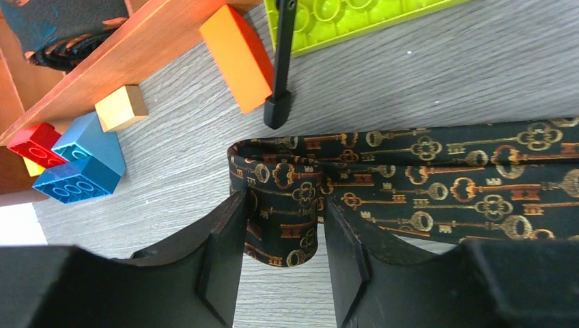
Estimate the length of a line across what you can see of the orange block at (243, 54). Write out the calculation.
True size ≈ 2.8 cm
Edges: (219, 68), (262, 44)
Size in the image = √((262 - 219)² + (68 - 44)²) = 49 px
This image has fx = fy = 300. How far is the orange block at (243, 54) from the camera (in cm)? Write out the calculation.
Depth = focal length × true size / size in the image = 300 × 2.8 / 49 = 17.1 cm
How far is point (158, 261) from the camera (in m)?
0.063
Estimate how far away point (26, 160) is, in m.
0.321
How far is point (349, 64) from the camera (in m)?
0.149
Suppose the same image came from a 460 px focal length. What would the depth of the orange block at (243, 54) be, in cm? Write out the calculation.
Depth = focal length × true size / size in the image = 460 × 2.8 / 49 = 26.3 cm
